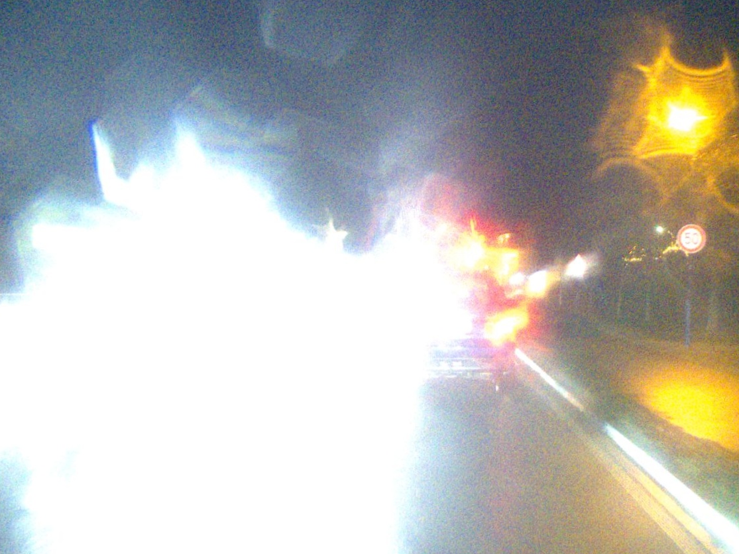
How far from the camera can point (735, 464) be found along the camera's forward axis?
26.3 feet

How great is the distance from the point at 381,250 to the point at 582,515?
695 centimetres

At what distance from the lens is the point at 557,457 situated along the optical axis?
9468mm

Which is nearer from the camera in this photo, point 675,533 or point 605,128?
point 675,533

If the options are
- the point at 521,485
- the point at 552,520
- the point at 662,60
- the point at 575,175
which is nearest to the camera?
the point at 552,520

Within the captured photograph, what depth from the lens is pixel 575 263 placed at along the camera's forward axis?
63.3m

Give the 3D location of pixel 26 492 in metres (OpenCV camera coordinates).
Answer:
(-1.60, 0.97, 5.17)

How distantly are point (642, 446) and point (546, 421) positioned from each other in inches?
99.2

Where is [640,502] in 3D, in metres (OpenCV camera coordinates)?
(1.91, 1.52, 7.43)

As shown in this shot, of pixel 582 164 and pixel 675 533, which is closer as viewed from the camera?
pixel 675 533

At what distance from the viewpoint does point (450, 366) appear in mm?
13645

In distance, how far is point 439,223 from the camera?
45.4 feet

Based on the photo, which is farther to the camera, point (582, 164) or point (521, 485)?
point (582, 164)

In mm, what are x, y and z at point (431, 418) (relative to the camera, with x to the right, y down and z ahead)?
(695, 1514, 11975)

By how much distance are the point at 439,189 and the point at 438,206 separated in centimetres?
23

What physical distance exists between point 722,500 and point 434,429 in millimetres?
4430

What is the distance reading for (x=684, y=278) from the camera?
23.3 m

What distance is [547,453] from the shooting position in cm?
969

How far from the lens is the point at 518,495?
780 centimetres

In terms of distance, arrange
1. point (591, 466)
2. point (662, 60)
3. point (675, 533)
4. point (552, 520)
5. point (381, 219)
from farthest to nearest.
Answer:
point (662, 60), point (381, 219), point (591, 466), point (552, 520), point (675, 533)

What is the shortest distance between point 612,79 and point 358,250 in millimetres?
11681

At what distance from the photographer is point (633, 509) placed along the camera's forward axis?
743cm

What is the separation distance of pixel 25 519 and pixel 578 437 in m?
6.50
